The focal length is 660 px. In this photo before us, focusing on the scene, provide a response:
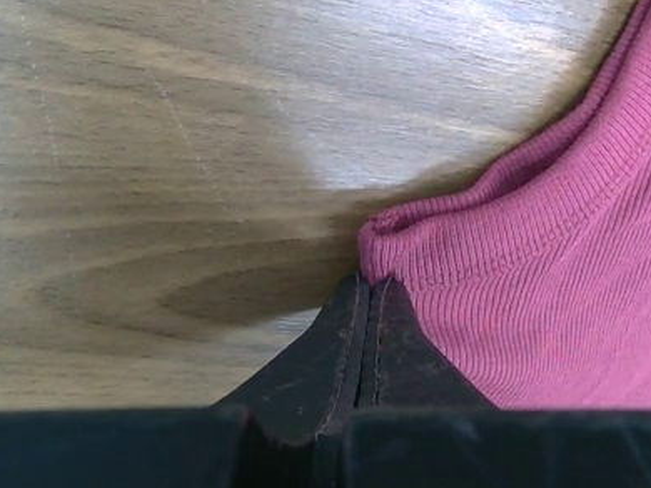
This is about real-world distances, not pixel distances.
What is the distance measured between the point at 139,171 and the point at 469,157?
7.1cm

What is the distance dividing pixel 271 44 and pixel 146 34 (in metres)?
0.02

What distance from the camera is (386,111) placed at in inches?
5.37

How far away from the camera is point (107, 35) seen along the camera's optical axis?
0.12 metres

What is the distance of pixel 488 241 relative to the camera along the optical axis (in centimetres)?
15.0

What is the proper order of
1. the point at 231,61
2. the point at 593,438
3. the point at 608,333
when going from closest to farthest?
the point at 593,438 < the point at 231,61 < the point at 608,333

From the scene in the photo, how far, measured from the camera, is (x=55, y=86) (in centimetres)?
11.7

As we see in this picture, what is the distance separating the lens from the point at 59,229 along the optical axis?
0.13 meters

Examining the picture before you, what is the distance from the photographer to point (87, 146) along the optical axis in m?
0.12

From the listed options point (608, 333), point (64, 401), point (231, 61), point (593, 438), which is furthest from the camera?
point (608, 333)

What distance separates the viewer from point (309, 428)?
69mm

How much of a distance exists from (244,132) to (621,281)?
0.11m

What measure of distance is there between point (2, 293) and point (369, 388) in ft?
0.27

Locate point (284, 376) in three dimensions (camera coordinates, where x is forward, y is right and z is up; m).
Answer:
(0.091, -0.005, -0.018)

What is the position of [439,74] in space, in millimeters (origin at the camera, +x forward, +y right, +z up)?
(136, 24, 36)

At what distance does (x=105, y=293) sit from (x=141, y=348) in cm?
1.6

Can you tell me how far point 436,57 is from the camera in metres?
0.13

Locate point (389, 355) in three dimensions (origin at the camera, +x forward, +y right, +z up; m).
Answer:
(0.097, 0.010, -0.016)

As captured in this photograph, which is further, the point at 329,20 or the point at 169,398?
the point at 169,398

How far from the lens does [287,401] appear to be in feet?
0.27

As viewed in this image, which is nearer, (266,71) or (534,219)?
(266,71)

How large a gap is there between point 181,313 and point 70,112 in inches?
1.86

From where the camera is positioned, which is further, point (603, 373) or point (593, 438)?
point (603, 373)
